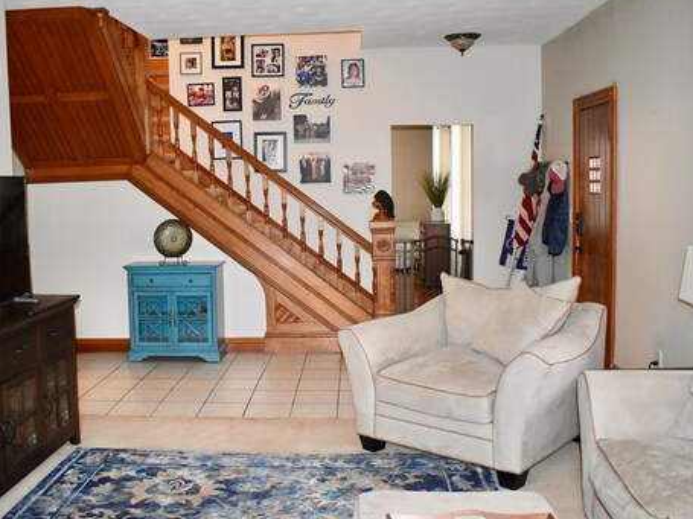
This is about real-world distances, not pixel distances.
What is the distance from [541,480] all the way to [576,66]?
12.9ft

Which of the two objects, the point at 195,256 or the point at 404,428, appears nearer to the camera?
the point at 404,428

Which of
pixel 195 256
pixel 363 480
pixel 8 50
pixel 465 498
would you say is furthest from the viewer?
pixel 195 256

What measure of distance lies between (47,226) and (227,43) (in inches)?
104

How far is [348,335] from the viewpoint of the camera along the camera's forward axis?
4.47 m

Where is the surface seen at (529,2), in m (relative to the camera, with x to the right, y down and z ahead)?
(1.34, -1.90, 5.88)

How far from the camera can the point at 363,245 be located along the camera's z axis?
7197 millimetres

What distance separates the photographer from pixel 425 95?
7.97 m

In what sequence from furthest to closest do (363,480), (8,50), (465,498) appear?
(8,50), (363,480), (465,498)

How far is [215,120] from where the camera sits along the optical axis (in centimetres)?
807

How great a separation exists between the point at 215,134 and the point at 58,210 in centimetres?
163

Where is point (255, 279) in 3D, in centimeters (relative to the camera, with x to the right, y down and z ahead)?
(-84, 18, 717)

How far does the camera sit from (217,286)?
6838 millimetres

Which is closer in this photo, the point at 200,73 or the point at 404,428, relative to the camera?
the point at 404,428

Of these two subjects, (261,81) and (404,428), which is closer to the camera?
(404,428)

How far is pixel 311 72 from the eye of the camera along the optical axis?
26.1ft

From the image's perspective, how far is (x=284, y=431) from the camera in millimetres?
4885

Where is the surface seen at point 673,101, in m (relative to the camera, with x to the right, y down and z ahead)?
(1.96, -0.95, 4.84)

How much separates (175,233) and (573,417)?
3.88 meters

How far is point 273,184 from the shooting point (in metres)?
8.02

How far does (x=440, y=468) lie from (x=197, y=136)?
4.74m

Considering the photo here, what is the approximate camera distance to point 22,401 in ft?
13.1

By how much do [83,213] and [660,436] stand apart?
5425 mm
